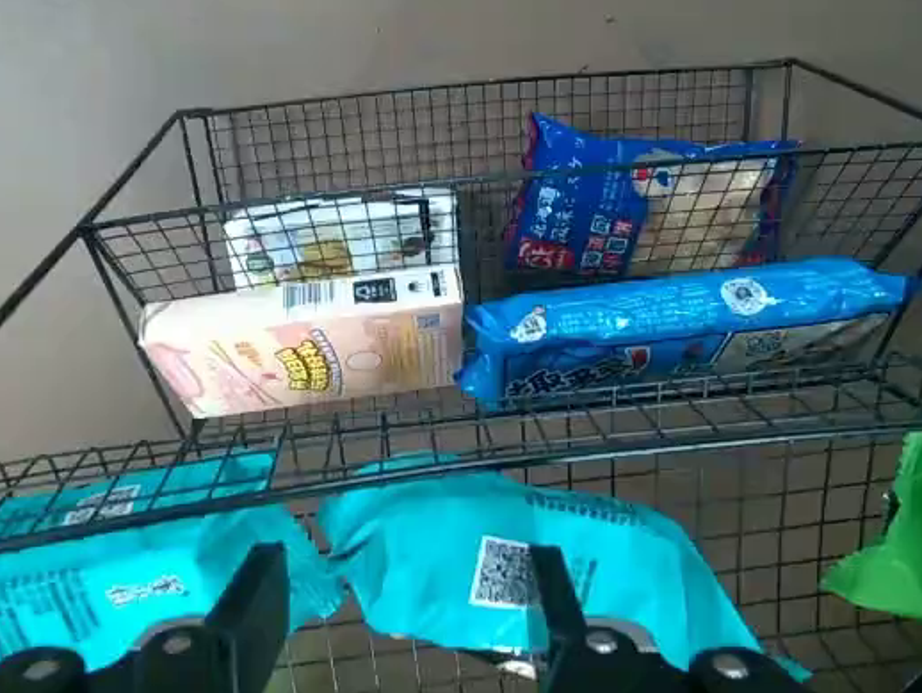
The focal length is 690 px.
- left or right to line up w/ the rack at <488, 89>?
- Right
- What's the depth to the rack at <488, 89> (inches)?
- 19.5 inches
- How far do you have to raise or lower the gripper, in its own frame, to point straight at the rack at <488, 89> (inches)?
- 7.3 inches up
